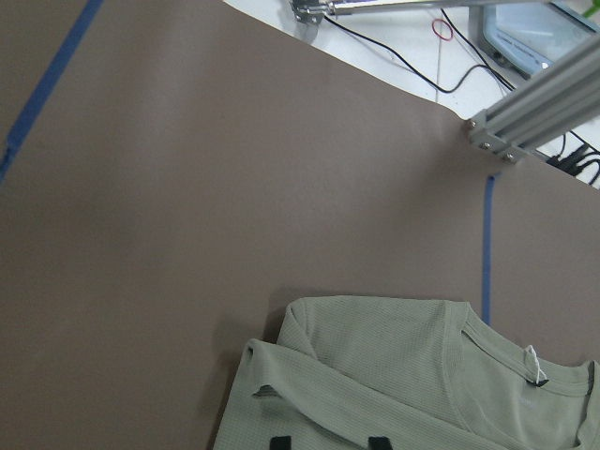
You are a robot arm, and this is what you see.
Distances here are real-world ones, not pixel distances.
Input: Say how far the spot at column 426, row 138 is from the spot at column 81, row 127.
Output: 30.9 cm
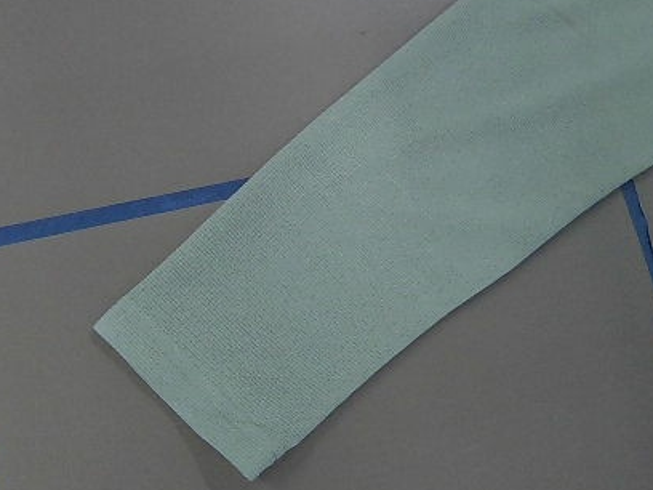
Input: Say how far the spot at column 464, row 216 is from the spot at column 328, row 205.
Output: 8.2 cm
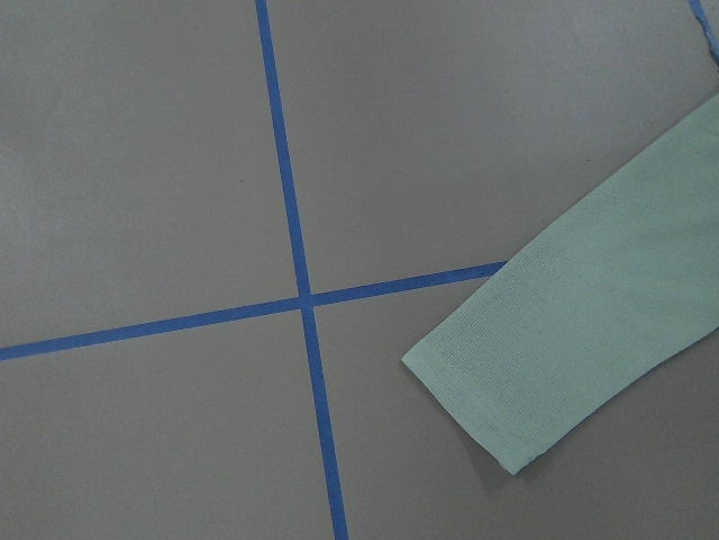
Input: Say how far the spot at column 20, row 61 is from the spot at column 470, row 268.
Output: 44.7 cm
